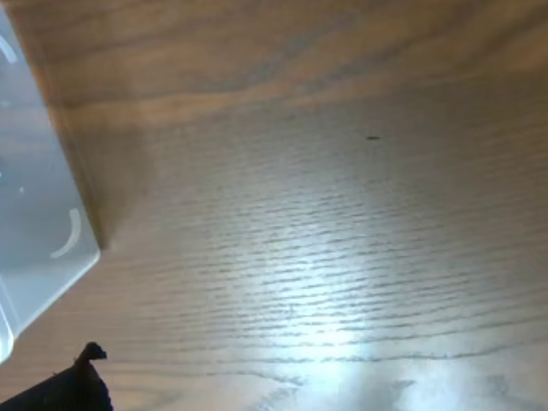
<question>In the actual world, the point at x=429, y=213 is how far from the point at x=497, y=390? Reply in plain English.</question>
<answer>The direct distance between the point at x=429, y=213 and the point at x=497, y=390 works out to 124mm.</answer>
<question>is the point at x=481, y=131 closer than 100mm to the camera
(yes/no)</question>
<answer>no</answer>
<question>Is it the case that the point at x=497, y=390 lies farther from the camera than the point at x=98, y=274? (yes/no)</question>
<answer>no</answer>
